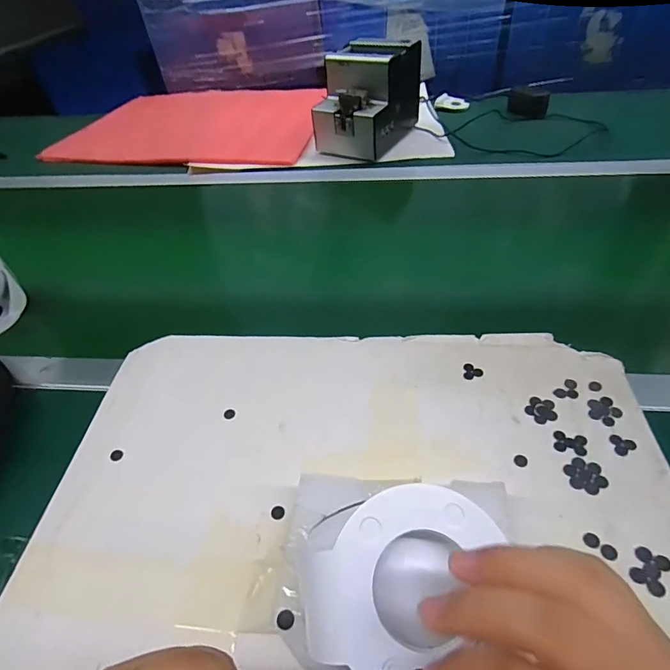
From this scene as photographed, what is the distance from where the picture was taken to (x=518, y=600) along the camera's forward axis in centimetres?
14.0

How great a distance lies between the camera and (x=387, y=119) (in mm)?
745

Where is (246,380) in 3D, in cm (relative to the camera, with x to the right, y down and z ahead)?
(-8.8, 4.5, 42.8)

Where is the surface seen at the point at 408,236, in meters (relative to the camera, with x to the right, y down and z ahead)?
(0.224, -0.300, 1.324)

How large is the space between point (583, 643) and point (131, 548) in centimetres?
31.6

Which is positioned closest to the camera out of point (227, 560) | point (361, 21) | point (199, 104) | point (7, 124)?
point (227, 560)

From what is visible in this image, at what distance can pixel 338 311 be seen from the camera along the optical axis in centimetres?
142.1

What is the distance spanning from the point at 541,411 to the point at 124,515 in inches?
14.27

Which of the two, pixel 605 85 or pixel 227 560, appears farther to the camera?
pixel 605 85

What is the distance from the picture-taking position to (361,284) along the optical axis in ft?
4.568

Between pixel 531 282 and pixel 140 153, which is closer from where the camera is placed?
pixel 140 153

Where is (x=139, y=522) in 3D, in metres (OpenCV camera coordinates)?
(-0.156, 0.150, 0.346)

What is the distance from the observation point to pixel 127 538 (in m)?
0.338

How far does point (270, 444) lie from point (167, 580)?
124 millimetres

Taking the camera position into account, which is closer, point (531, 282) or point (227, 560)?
point (227, 560)

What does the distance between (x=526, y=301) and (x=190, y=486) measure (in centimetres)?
105.3

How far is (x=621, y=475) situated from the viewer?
0.338 m

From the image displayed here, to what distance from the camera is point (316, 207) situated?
1290 mm

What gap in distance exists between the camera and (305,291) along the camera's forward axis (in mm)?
1390

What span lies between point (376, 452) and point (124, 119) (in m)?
1.075

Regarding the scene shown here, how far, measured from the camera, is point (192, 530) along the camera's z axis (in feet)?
1.114

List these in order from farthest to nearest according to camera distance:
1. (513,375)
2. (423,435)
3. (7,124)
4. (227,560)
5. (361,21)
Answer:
(7,124)
(361,21)
(513,375)
(423,435)
(227,560)

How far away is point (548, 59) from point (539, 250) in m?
0.443
